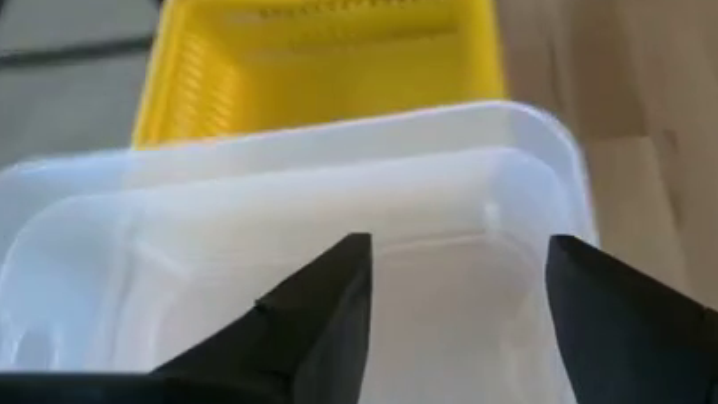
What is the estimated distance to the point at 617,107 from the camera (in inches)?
12.55

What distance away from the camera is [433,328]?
0.840 ft

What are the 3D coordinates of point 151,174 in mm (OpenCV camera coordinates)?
(-76, -11, 221)

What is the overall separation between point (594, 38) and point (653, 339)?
32.0 cm

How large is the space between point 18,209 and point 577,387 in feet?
0.642

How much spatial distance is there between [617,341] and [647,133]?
0.888ft

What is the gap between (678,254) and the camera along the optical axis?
27.8cm

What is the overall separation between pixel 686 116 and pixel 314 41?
0.215 meters

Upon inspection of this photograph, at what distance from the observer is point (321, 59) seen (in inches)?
12.94

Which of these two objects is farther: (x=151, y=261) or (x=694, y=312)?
(x=151, y=261)

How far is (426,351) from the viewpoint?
0.253m

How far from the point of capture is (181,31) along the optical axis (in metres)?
0.286

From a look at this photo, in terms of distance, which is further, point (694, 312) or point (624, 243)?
point (624, 243)

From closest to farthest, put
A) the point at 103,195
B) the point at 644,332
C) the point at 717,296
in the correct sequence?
the point at 644,332 < the point at 103,195 < the point at 717,296

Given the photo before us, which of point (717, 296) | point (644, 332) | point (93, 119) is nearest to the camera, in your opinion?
point (644, 332)

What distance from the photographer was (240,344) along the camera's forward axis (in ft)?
0.219

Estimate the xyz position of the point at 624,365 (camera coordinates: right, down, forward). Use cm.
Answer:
(3.5, 2.2, 7.5)

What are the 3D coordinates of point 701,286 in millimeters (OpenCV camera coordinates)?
(169, 42, 270)

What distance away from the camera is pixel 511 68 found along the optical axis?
0.348 metres

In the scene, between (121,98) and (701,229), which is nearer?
(701,229)

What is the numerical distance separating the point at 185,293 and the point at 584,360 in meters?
0.230

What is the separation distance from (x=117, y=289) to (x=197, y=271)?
0.037m

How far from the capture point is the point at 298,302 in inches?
3.04
